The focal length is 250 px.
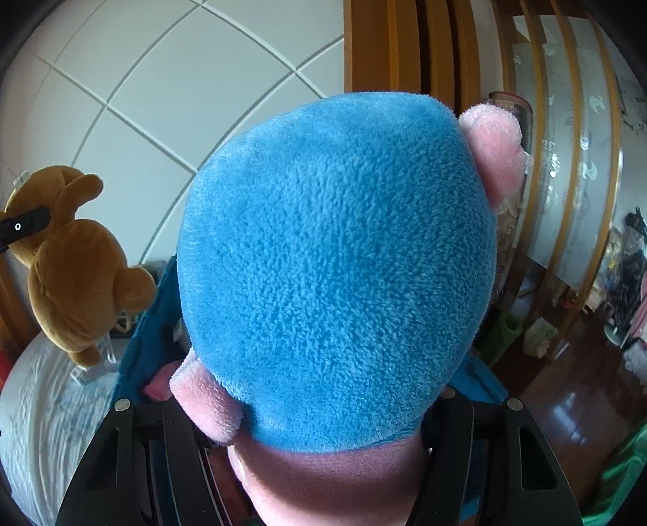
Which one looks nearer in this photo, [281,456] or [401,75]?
[281,456]

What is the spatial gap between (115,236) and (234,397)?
849 millimetres

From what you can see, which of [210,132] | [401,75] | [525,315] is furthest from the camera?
[525,315]

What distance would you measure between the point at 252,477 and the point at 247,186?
8.9 cm

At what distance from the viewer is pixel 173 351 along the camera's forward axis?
31.0 cm

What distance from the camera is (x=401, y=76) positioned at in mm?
485

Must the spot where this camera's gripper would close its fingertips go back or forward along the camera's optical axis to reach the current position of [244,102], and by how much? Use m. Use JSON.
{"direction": "forward", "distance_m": 0.426}

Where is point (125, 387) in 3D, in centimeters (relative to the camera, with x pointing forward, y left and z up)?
(18.1, 20.0, -11.6)

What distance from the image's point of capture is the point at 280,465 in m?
0.062

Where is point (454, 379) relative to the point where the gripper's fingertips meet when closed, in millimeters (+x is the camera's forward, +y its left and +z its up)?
(112, -157, -84)

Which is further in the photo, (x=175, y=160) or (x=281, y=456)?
(x=175, y=160)

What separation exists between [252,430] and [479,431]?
0.079 m

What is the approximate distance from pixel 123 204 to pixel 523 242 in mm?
1631

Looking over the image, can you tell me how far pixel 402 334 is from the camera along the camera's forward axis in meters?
0.053

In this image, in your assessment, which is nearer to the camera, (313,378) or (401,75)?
(313,378)

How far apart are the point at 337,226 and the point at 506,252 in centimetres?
114.4

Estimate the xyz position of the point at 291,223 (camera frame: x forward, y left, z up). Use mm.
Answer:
(51, 6, 11)

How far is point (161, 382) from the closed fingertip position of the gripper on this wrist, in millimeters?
223

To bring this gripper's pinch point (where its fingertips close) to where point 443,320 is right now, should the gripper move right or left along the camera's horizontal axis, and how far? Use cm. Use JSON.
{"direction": "right", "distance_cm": 2.9}

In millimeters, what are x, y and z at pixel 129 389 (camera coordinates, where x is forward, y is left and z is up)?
(185, 198, -120)

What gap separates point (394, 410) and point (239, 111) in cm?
74.8

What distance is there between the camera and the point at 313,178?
0.050 metres

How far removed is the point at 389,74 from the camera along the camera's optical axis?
50.9cm

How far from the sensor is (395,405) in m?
0.056

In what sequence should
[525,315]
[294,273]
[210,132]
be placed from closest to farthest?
1. [294,273]
2. [210,132]
3. [525,315]

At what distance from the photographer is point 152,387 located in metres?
0.215

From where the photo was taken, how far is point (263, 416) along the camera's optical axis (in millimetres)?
63
